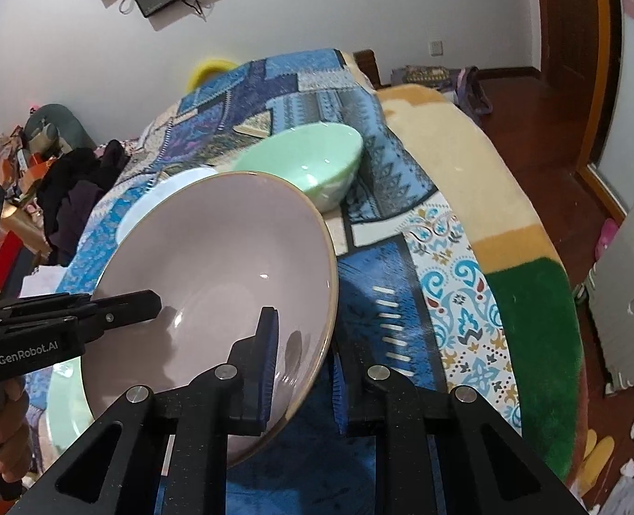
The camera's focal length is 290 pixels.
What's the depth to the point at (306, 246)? 5.0 inches
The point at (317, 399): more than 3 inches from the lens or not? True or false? True
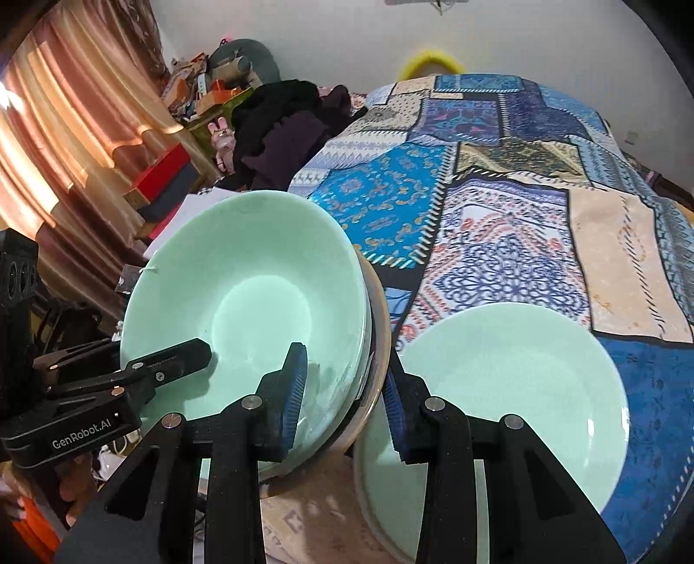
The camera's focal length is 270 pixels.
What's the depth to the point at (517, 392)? 5.5 inches
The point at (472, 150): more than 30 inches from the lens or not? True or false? False
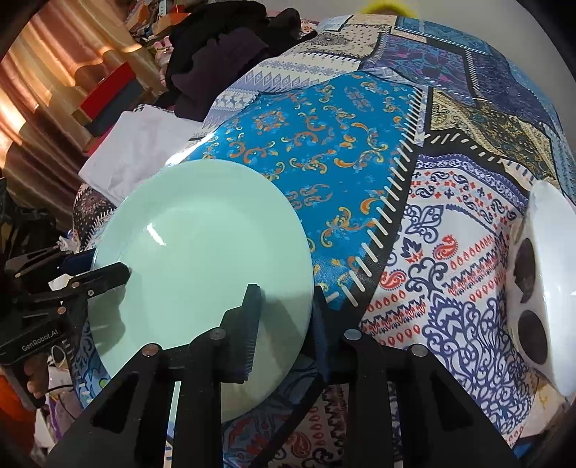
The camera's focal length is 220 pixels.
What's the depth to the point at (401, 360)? 2.5 inches
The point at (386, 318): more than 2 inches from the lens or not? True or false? True
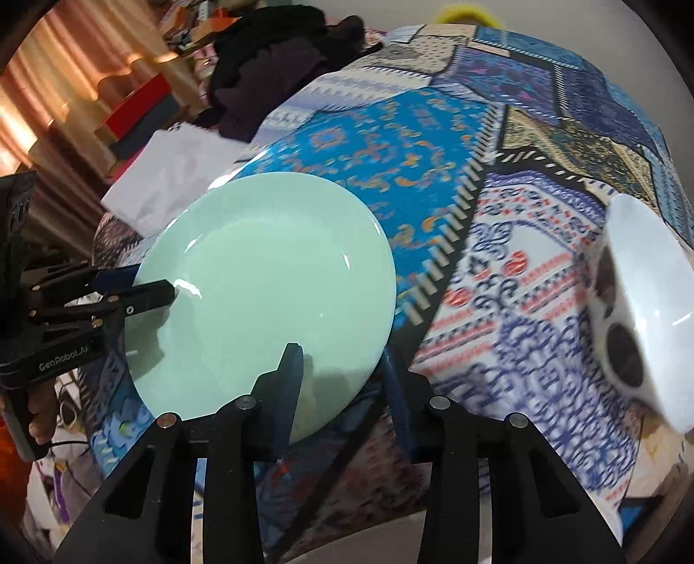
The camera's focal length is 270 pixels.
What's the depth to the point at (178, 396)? 5.1 inches
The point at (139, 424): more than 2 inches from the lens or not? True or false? True
